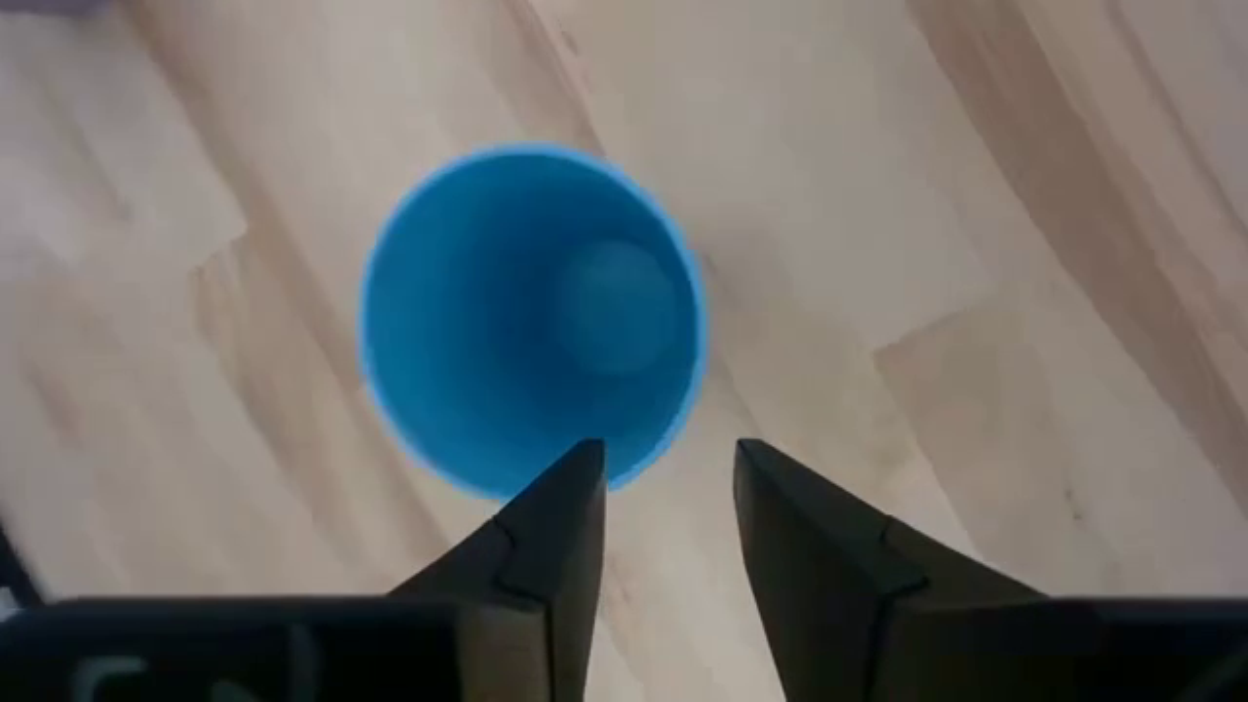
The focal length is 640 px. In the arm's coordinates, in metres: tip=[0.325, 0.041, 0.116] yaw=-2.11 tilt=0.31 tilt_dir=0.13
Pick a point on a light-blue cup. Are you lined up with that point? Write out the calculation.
Light-blue cup: pixel (535, 309)
Spot straight below the gripper: (715, 366)
Gap right in the image ≈ -0.064 m
Gap up in the image ≈ 0.021 m
Image right, in the arm's axes = (cos(yaw), sin(yaw)) = (cos(-2.11), sin(-2.11)) = (-0.513, -0.858)
Image up, in the arm's axes = (-sin(yaw), cos(yaw)) = (0.858, -0.513)
Move = gap right * image right + gap up * image up = -0.064 * (-0.513, -0.858) + 0.021 * (0.858, -0.513) = (0.051, 0.044) m
New position = tip + move = (0.325, 0.041) + (0.051, 0.044) = (0.376, 0.085) m
Length of the move = sqrt(0.051^2 + 0.044^2) = 0.067 m
Lined up (within 0.02 m)? 0.067 >= 0.02, so no
